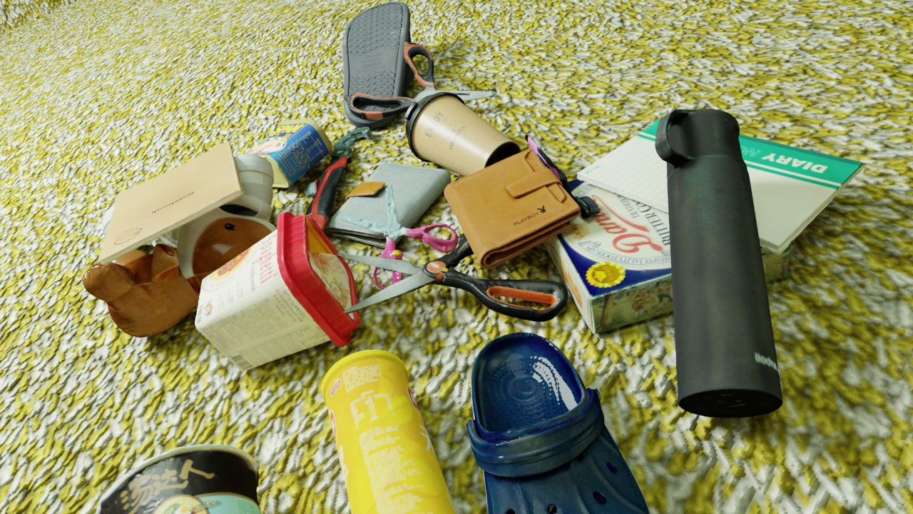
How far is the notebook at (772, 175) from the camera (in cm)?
62.5
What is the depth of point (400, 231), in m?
0.696
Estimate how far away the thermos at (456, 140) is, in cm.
79.4
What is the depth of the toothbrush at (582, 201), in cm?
68.5
